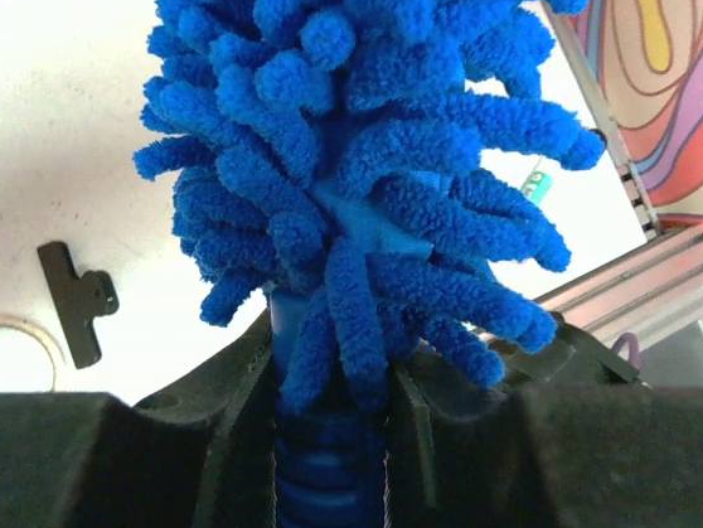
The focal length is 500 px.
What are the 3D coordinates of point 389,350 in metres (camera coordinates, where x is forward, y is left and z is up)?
(0.101, -0.008, -0.017)

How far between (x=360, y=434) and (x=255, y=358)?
1.02 inches

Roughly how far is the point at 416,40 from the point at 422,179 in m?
0.026

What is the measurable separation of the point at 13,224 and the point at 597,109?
58.3 centimetres

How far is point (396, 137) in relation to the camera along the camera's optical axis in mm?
87

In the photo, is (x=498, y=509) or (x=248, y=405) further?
(x=248, y=405)

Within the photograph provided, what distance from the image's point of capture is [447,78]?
0.082 meters

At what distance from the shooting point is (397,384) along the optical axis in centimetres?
8.9

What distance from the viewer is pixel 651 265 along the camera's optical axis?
527 mm

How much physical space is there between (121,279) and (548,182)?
40.0 centimetres

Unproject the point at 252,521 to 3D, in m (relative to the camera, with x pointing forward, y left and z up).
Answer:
(0.079, 0.016, -0.041)

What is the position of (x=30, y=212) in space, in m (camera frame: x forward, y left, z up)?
(0.378, 0.253, 0.041)

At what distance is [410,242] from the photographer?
10.0 cm

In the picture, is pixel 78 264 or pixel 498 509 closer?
pixel 498 509

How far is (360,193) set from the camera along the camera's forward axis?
95 mm

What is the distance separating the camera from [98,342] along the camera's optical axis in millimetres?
382

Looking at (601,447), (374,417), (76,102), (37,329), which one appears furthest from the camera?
(76,102)

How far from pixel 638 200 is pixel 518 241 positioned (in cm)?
55.8

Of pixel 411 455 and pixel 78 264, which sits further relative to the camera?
pixel 78 264

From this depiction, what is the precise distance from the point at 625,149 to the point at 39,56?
2.023 feet

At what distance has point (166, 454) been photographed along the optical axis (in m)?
0.046

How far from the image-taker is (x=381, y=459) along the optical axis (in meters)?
0.105

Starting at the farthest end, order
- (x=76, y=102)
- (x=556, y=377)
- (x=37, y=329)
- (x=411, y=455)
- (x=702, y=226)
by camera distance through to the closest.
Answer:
1. (x=702, y=226)
2. (x=76, y=102)
3. (x=37, y=329)
4. (x=556, y=377)
5. (x=411, y=455)
